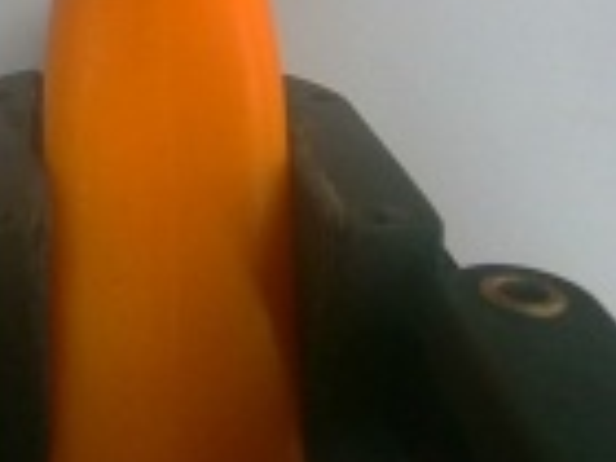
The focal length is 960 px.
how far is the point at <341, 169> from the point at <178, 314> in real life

1.9 cm

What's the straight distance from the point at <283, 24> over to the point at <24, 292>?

11.6 cm

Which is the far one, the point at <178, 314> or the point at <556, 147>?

the point at <556, 147>

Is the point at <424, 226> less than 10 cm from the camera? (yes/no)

yes

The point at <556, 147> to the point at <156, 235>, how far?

15.7 cm

